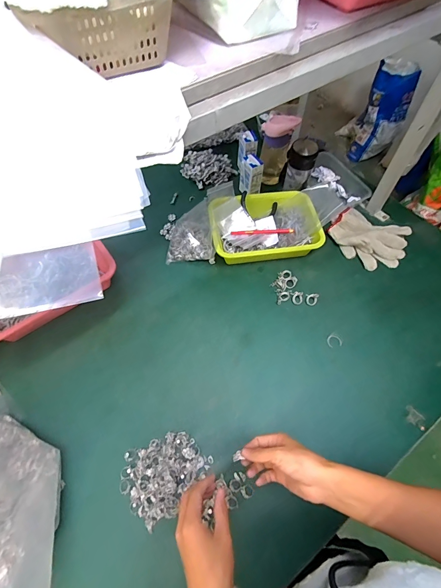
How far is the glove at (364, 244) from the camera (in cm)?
83.1
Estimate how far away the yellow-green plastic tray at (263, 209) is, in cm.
81.4
